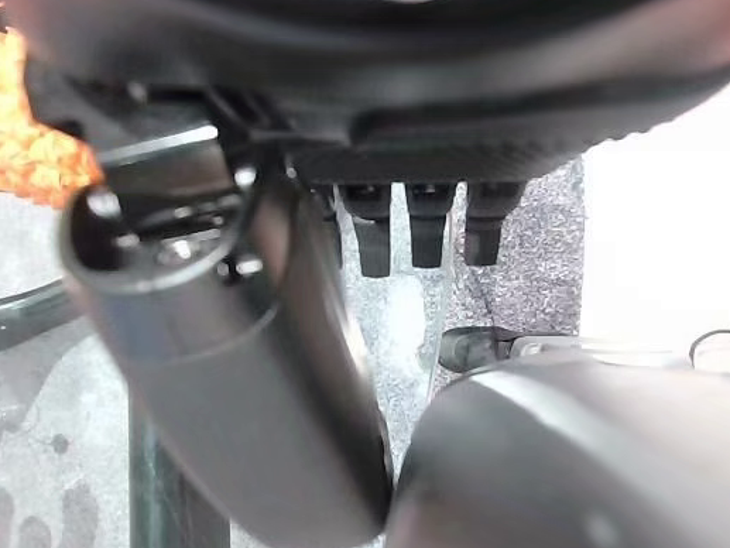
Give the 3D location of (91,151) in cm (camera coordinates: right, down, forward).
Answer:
(-3.4, -1.5, 5.5)

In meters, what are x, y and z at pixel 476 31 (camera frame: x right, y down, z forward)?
(0.012, -0.025, 0.046)

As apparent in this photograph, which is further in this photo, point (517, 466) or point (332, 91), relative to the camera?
point (517, 466)

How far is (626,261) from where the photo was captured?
0.57m

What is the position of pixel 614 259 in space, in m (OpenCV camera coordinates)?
(0.346, -0.020, 0.573)

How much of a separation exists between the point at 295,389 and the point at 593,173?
0.64m

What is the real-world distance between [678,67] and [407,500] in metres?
0.09

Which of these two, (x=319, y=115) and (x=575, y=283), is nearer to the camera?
(x=319, y=115)

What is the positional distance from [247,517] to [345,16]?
8.3cm

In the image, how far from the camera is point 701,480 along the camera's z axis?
6.5cm

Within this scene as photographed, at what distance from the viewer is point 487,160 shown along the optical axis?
6.4 cm

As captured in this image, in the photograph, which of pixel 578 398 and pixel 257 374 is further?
pixel 578 398

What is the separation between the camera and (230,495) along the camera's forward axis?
7.5cm

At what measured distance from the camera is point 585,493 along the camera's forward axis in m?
0.07

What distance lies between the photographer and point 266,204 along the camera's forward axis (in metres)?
0.06

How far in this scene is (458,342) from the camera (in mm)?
608

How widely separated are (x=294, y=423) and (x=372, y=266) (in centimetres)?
8.3

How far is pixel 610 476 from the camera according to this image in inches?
2.68

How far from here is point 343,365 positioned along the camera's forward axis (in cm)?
7.5

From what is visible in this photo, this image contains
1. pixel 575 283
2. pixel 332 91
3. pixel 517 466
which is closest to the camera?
pixel 332 91

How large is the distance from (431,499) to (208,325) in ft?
0.19

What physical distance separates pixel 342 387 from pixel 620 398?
0.06m

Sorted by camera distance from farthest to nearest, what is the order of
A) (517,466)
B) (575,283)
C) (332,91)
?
(575,283)
(517,466)
(332,91)
